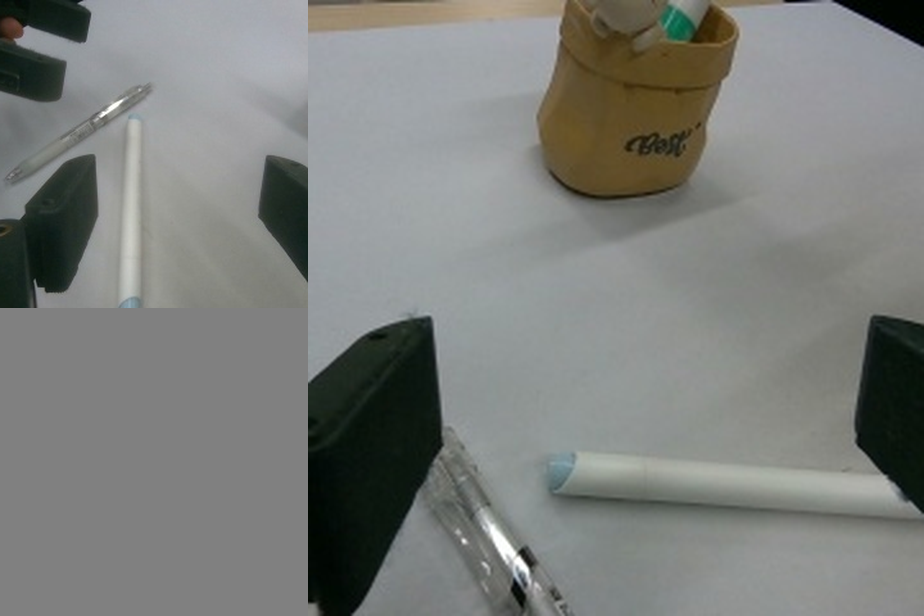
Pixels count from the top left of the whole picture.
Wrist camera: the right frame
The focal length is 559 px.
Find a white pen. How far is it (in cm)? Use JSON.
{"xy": [730, 486], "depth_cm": 17.0}
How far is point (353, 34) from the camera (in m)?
0.354
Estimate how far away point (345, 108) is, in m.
0.291
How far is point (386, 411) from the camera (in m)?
0.078
